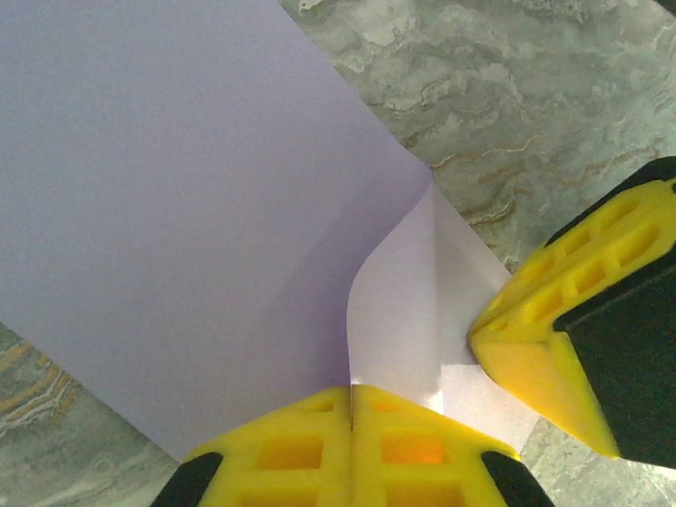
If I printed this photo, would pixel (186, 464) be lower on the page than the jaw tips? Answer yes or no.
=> yes
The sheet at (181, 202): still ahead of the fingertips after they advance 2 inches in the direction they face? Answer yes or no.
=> no
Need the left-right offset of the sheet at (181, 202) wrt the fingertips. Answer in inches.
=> left by 1.6
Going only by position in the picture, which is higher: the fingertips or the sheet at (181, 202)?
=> the sheet at (181, 202)
